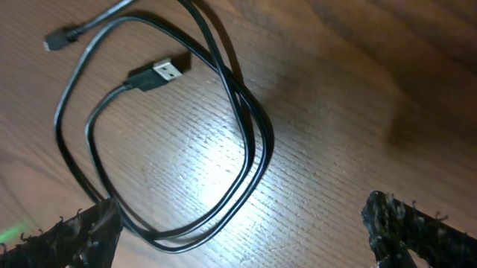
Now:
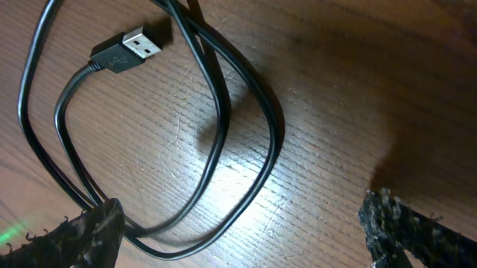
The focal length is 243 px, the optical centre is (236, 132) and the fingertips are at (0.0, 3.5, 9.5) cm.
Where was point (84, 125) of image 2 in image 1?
[109, 132]
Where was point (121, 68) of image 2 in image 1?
[148, 88]
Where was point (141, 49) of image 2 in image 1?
[167, 74]
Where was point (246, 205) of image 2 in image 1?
[240, 204]
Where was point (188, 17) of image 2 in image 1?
[209, 57]
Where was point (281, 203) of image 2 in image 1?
[268, 202]
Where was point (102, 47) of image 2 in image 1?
[136, 71]
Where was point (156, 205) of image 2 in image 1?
[163, 203]
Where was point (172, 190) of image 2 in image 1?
[178, 190]
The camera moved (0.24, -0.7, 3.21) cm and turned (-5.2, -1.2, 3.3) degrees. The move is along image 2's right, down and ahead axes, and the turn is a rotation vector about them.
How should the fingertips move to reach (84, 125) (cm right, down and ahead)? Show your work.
Same point in image 1: (109, 132)
Lens distortion: small
With the camera's turn undone = (109, 132) rotated by (5.2, 1.2, -3.3) degrees = (115, 117)
Shift in x = 115 − 84 = 31 px
Pixels from centre = 115 − 236 = -121 px
Depth = (focal length × move right − pixels from centre × move ahead) ÷ shift = (243 × 0.24 − (-121) × 3.21) ÷ 31 = (58.32 − (-388.41)) ÷ 31 = 446.73 ÷ 31 = 14.4 cm
Right of the camera = (x − centre x) × depth ÷ focal length = (84 − 236) × 14.4 ÷ 243 = -9.0 cm
Down from the camera = (y − centre y) × depth ÷ focal length = (125 − 132) × 14.4 ÷ 243 = -0.4 cm
Offset = (right, down, depth) − fingertips = (-9.0, -0.4, 14.4) − (0.0, 3.5, 9.5) = (-9.0, -3.9, 4.9) cm
Would the fingertips close on that exact spot? no
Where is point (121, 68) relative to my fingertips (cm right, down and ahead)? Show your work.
Same point in image 1: (148, 88)
Lens distortion: small
With the camera's turn undone = (148, 88) rotated by (5.2, 1.2, -3.3) degrees = (149, 70)
Shift in x = 149 − 121 = 28 px
Pixels from centre = 149 − 236 = -87 px
Depth = (focal length × move right − pixels from centre × move ahead) ÷ shift = (243 × 0.24 − (-87) × 3.21) ÷ 28 = (58.32 − (-279.27)) ÷ 28 = 337.59 ÷ 28 = 12.1 cm
Right of the camera = (x − centre x) × depth ÷ focal length = (121 − 236) × 12.1 ÷ 243 = -5.7 cm
Down from the camera = (y − centre y) × depth ÷ focal length = (68 − 132) × 12.1 ÷ 243 = -3.2 cm
Offset = (right, down, depth) − fingertips = (-5.7, -3.2, 12.1) − (0.0, 3.5, 9.5) = (-5.7, -6.7, 2.6) cm
Would the fingertips close on that exact spot? no
